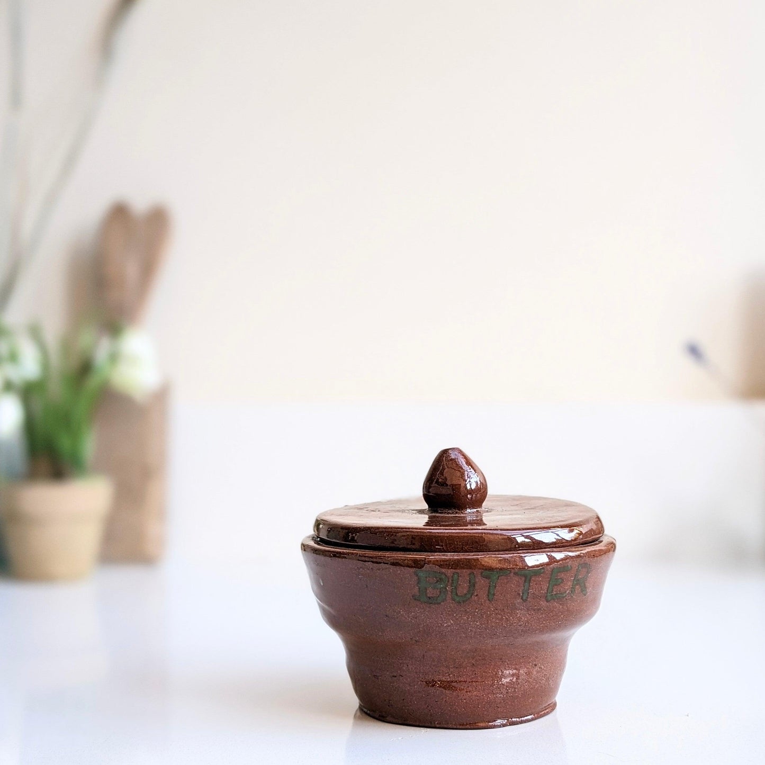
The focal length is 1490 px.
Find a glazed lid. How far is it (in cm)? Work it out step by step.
Pixel: (460, 517)
Edge pixels: (316, 519), (598, 517)
Apparent size = sqrt((598 - 316)^2 + (519 - 517)^2) = 282 px
Actual size: about 12.4 cm
Distance from the camera = focal length * actual size / apparent size = 1490 * 12.4 / 282 = 65.5 cm
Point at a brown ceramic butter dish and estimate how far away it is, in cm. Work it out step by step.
Pixel: (458, 598)
Edge pixels: (321, 610), (603, 584)
Apparent size = sqrt((603 - 321)^2 + (610 - 584)^2) = 283 px
Actual size: about 12.3 cm
Distance from the camera = focal length * actual size / apparent size = 1490 * 12.3 / 283 = 64.8 cm
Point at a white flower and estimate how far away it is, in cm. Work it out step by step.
Pixel: (134, 364)
Edge pixels: (129, 327), (139, 400)
Apparent size = sqrt((139 - 129)^2 + (400 - 327)^2) = 74 px
Actual size: about 4.9 cm
Distance from the camera = focal length * actual size / apparent size = 1490 * 4.9 / 74 = 98.7 cm
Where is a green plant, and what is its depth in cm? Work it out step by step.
Pixel: (63, 405)
Edge pixels: (51, 476), (82, 330)
Apparent size = sqrt((82 - 51)^2 + (476 - 330)^2) = 149 px
Actual size: about 10.3 cm
Distance from the camera = focal length * actual size / apparent size = 1490 * 10.3 / 149 = 103.0 cm
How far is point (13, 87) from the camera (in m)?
1.067
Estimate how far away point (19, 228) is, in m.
1.061
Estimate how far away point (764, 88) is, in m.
1.029
